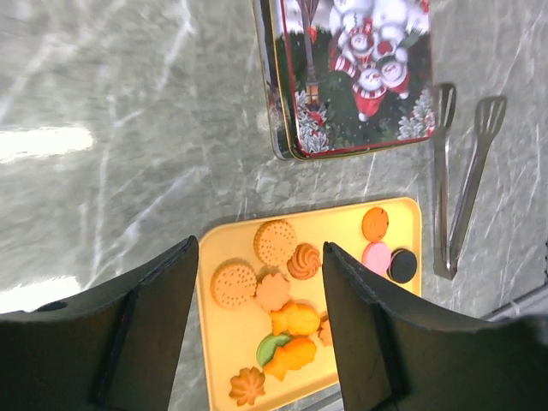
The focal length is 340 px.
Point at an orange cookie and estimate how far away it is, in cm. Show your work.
Location: (275, 241)
Edge pixels: (274, 220), (274, 265)
Span in pixels = 265 − 220 = 45 px
Physical span ≈ 4.8 cm
Distance = focal length × physical span ÷ span in pixels = 340 × 4.8 ÷ 45 = 36.3 cm
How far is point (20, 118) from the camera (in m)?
0.26
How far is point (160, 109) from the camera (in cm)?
30.1
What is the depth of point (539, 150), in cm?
59.2
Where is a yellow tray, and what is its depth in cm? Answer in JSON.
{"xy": [233, 334], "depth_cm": 35.4}
